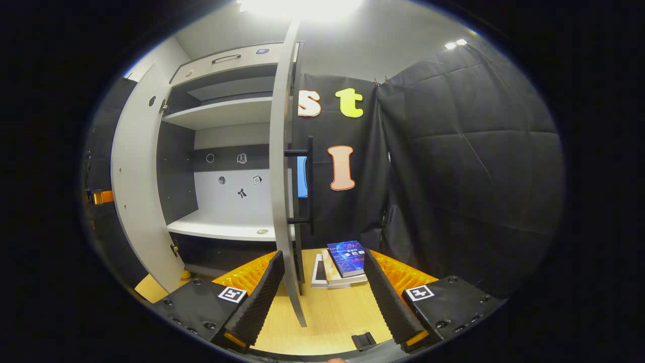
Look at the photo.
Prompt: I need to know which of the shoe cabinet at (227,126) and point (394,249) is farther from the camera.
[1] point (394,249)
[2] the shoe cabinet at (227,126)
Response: [1] point (394,249)

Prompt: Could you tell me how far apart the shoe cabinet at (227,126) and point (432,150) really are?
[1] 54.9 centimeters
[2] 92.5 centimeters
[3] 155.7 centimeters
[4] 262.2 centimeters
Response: [2] 92.5 centimeters

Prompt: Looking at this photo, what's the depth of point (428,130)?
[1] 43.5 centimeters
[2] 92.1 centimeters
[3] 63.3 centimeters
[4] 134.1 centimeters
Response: [3] 63.3 centimeters

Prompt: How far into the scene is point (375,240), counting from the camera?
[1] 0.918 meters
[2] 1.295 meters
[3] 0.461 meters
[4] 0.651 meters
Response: [1] 0.918 meters

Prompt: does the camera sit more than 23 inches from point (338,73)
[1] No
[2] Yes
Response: [2] Yes

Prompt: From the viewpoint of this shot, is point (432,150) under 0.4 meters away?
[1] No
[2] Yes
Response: [1] No

